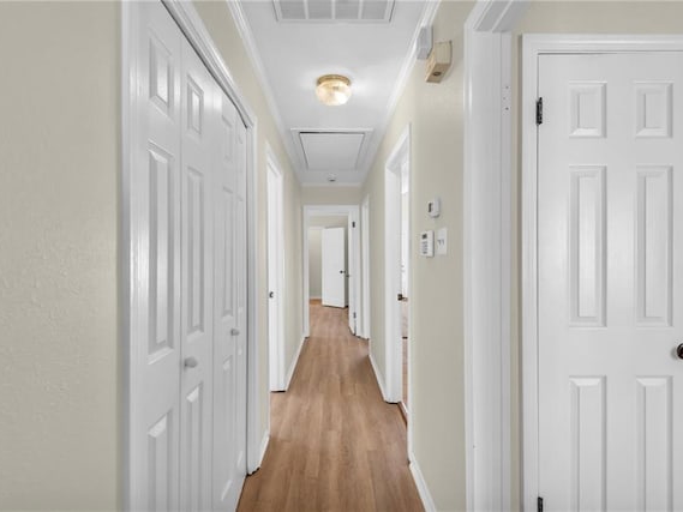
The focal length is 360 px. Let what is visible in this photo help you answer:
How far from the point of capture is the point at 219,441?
5.10 ft

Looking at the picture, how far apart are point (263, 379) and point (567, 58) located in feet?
7.39

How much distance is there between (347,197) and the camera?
528 cm

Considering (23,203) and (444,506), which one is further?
(444,506)

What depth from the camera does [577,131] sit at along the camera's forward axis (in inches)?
51.3

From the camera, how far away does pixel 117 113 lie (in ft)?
2.58

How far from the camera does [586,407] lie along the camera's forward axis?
1322mm

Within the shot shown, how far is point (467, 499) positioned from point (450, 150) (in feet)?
4.25

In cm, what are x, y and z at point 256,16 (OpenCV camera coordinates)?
(-42, -118, 177)

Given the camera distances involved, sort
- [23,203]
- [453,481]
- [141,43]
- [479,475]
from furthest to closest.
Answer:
[453,481] > [479,475] > [141,43] > [23,203]

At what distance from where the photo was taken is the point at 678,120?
1.31m

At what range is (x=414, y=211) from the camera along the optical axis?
2193 mm

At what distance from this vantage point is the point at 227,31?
5.22 ft

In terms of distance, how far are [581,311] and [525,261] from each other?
0.30 meters

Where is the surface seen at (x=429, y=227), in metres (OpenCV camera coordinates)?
(0.45, -0.15, 1.84)

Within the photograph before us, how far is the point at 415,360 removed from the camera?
218 centimetres

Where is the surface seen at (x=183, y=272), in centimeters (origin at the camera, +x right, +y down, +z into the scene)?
(-52, 6, 118)

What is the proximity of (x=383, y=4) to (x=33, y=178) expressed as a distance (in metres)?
1.66

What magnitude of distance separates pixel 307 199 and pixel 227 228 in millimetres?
3650

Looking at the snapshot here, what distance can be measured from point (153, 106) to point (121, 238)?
41 cm

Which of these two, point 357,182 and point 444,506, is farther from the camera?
point 357,182

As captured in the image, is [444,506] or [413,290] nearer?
[444,506]

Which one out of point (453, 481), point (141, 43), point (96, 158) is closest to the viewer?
point (96, 158)
